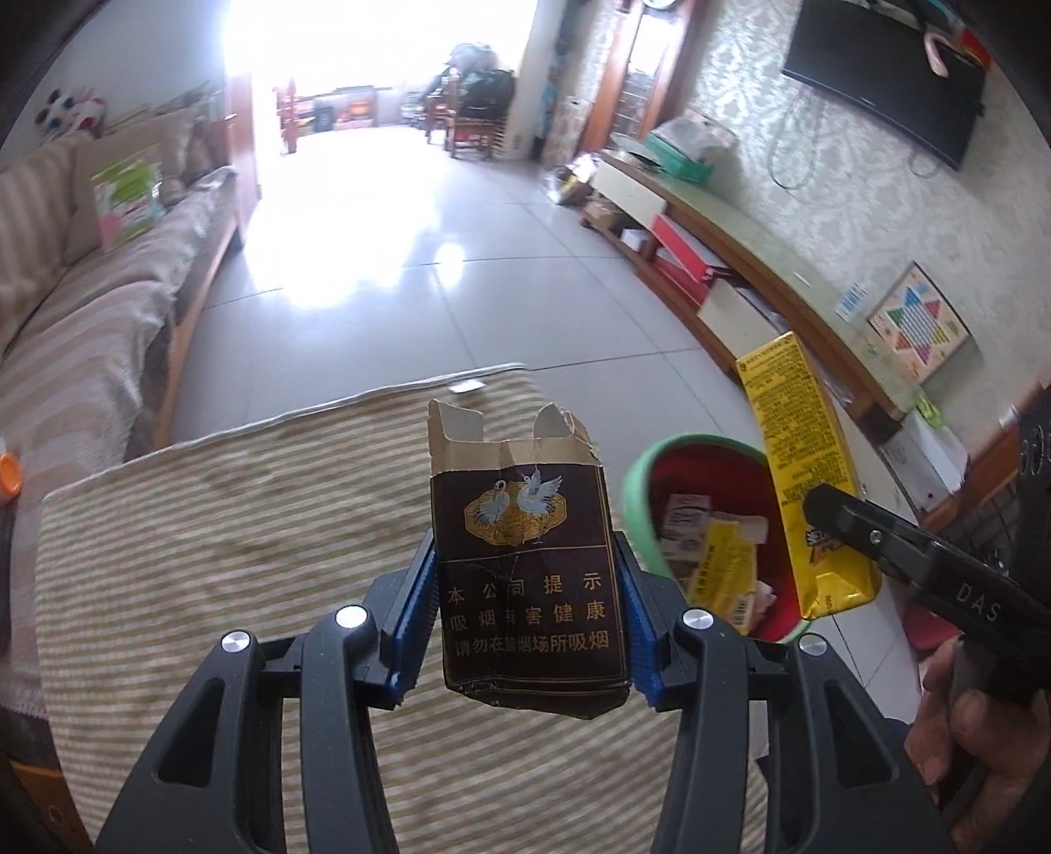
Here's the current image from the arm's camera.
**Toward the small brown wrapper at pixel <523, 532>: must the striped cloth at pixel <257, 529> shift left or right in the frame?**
Right.

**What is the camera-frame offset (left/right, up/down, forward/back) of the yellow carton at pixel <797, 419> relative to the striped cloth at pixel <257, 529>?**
31.2 centimetres right, 7.2 centimetres up, 8.3 centimetres back.

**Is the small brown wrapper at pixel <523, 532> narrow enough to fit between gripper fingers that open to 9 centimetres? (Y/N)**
Y.

